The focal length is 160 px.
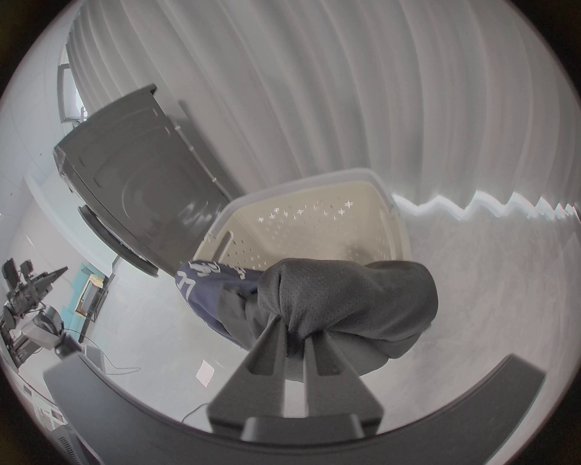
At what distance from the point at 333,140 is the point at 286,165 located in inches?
9.65

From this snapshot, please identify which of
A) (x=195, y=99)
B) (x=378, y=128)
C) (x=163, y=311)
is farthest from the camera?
(x=163, y=311)

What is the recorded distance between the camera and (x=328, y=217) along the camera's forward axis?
38.5cm

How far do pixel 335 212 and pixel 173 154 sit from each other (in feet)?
1.864

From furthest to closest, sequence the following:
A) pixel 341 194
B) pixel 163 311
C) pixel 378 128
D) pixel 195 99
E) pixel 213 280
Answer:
pixel 163 311, pixel 195 99, pixel 378 128, pixel 341 194, pixel 213 280

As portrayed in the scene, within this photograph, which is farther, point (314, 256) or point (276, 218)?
point (314, 256)

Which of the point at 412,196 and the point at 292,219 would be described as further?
the point at 412,196

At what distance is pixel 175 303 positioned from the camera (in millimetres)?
768

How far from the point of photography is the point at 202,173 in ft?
1.800

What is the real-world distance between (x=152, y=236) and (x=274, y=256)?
410 mm

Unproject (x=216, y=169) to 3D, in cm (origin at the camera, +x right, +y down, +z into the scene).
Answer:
(-33.4, -28.3, 63.9)

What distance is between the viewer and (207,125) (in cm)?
55.7

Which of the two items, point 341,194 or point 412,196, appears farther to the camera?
point 412,196

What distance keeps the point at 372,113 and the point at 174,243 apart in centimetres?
75.3

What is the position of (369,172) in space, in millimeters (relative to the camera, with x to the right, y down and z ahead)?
(146, -111, 262)

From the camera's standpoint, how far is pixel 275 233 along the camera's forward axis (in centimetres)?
47.5

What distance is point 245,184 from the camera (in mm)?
781

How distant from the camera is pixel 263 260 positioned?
506 millimetres

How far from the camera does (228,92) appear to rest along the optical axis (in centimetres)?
41.8

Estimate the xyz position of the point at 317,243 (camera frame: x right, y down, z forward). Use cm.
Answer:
(8.2, 3.3, 47.3)

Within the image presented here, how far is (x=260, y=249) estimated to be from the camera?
495 millimetres

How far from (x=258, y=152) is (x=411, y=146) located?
1.870 feet

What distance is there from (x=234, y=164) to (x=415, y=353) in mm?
978
